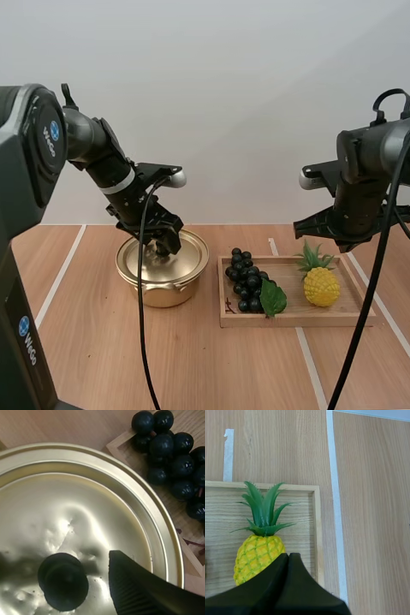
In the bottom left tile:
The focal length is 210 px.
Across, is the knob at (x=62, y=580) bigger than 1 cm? Yes
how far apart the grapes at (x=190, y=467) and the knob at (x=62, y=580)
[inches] 6.0 in
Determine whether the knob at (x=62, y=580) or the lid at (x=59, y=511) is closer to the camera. The knob
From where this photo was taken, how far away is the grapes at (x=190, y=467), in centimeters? 18.5 cm
